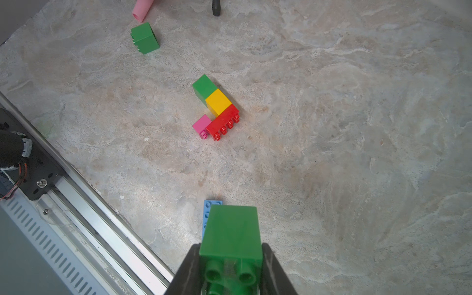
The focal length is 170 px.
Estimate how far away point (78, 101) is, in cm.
35.5
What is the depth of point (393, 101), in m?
0.324
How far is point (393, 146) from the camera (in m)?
0.306
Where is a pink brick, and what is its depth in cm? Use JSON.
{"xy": [204, 121], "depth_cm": 29.8}
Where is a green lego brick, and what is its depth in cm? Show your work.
Pixel: (143, 36)
Edges: (134, 43), (153, 34)
Size in pixels = sqrt((153 - 134)^2 + (43 - 34)^2) = 21 px
Actual size ≈ 4.5 cm
Depth = focal length * actual size / size in pixels = 170 * 4.5 / 21 = 36.4 cm
